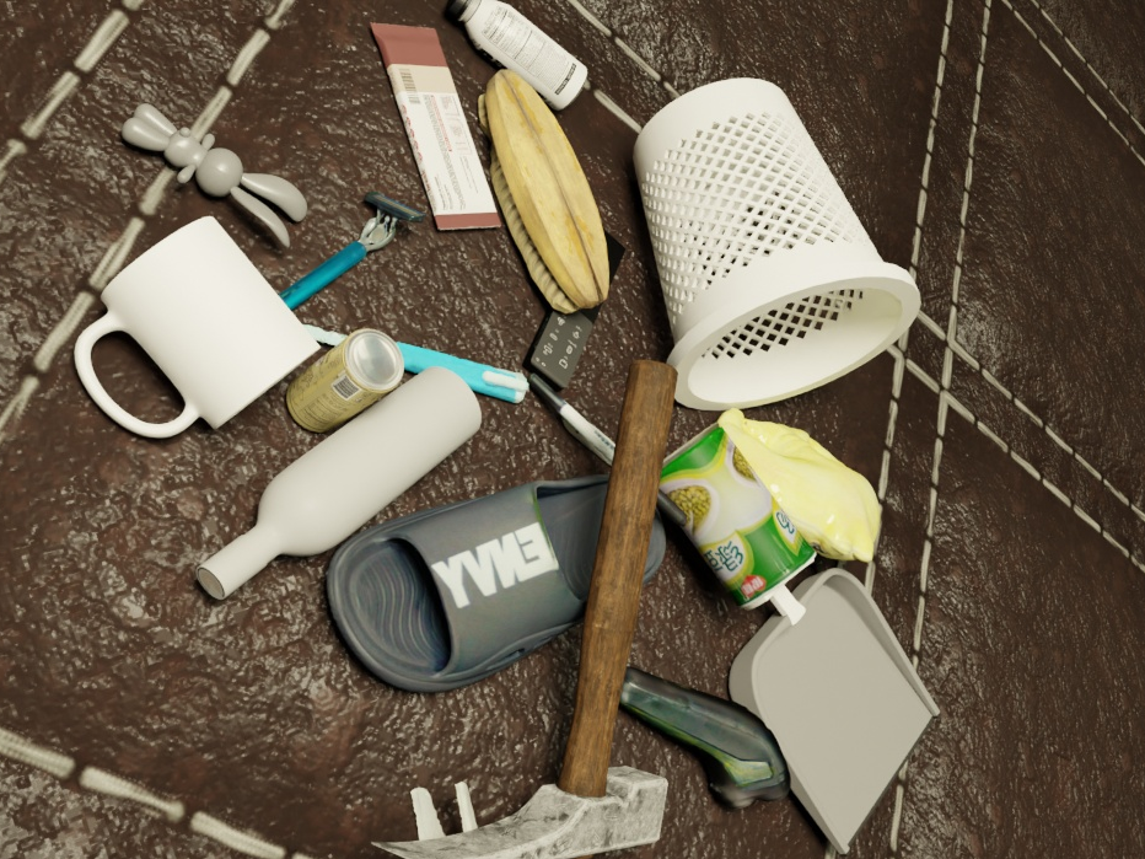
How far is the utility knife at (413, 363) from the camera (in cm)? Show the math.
Edges: (309, 333), (527, 392)
True size parallel to the image plane ≈ 14.7 cm
Size in pixels = √((527 - 309)² + (392 - 333)²) = 226 px
Focal length ≈ 1130 px
Distance from the camera = focal length × true size / size in pixels = 1130 × 14.7 / 226 = 73.5 cm
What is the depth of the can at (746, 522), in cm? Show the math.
Edges: (676, 450), (801, 617)
True size parallel to the image plane ≈ 14.8 cm
Size in pixels = √((801 - 676)² + (617 - 450)²) = 209 px
Distance from the camera = focal length × true size / size in pixels = 1130 × 14.8 / 209 = 80.0 cm
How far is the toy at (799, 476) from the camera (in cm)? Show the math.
Edges: (738, 409), (858, 561)
True size parallel to the image plane ≈ 15.3 cm
Size in pixels = √((858 - 738)² + (561 - 409)²) = 194 px
Distance from the camera = focal length × true size / size in pixels = 1130 × 15.3 / 194 = 89.1 cm
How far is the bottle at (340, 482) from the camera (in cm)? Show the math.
Edges: (202, 588), (469, 387)
True size parallel to the image plane ≈ 19.3 cm
Size in pixels = √((469 - 202)² + (588 - 387)²) = 334 px
Distance from the camera = focal length × true size / size in pixels = 1130 × 19.3 / 334 = 65.3 cm
